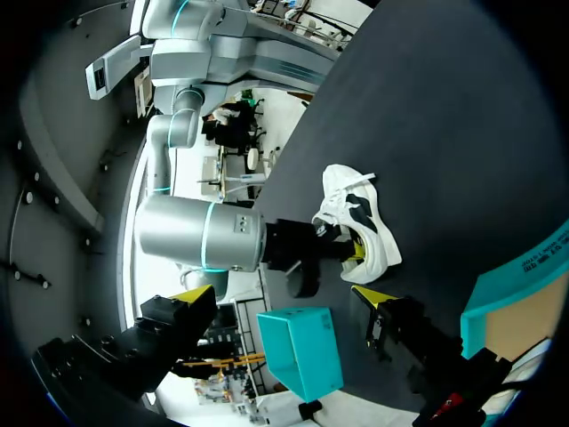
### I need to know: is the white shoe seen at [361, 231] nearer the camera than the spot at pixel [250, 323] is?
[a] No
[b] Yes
[b] Yes

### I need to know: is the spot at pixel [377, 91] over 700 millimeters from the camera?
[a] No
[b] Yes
[a] No

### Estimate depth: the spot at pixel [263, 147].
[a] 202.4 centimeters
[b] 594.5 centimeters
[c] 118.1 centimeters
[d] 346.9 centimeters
[d] 346.9 centimeters

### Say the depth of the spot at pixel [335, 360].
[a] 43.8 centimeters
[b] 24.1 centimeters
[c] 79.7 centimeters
[a] 43.8 centimeters

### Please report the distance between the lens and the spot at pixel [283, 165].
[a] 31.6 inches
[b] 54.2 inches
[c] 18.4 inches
[a] 31.6 inches

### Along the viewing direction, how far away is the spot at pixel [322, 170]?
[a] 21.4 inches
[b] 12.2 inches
[a] 21.4 inches

